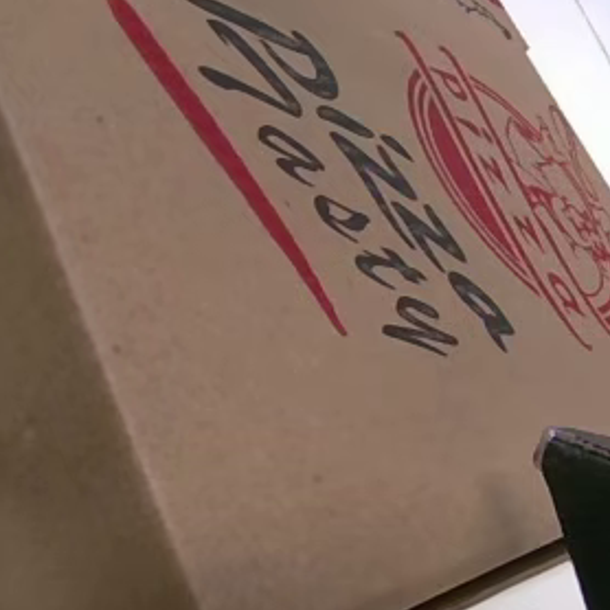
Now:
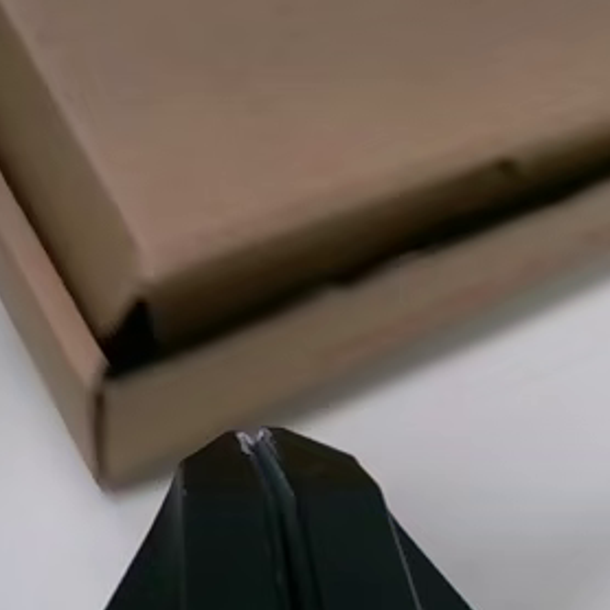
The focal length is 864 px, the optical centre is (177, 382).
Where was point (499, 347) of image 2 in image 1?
out of view
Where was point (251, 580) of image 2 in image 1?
on the gripper
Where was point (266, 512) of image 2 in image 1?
on the gripper
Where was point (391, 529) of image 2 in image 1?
on the gripper
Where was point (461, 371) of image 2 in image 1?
out of view
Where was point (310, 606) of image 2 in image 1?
on the gripper
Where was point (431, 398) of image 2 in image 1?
out of view
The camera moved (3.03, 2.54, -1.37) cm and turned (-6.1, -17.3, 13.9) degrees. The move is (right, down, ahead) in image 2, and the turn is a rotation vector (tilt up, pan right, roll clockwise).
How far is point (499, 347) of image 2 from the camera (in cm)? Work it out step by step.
Same point in image 1: out of view, so can't triangulate
Estimated depth ≈ 18.4 cm
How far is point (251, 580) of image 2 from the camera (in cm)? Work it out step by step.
Same point in image 1: it moves with the camera, so can't triangulate
Estimated depth ≈ 6.6 cm
